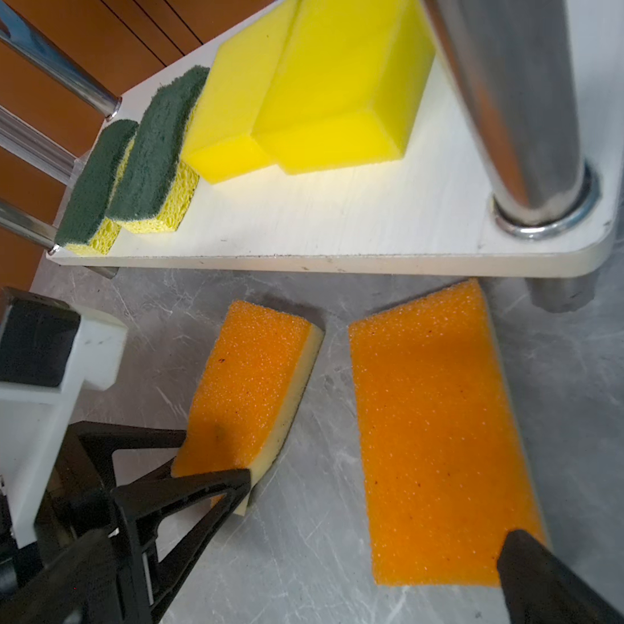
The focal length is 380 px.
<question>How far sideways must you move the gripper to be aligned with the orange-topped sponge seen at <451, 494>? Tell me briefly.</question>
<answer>Around 58mm right.</answer>
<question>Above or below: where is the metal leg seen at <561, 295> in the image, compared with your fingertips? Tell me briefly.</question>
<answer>In the image, the metal leg seen at <561, 295> is above the fingertips.</answer>
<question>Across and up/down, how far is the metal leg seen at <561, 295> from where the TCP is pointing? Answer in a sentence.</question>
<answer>Shift 105mm right and 29mm up.</answer>
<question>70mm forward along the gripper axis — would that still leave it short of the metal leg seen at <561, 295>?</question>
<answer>Yes.</answer>
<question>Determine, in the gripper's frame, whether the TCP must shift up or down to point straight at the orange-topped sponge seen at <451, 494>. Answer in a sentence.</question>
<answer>Move down.</answer>
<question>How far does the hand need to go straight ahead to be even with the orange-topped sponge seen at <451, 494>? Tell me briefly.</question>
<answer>Roughly 48mm ahead of the tips.</answer>
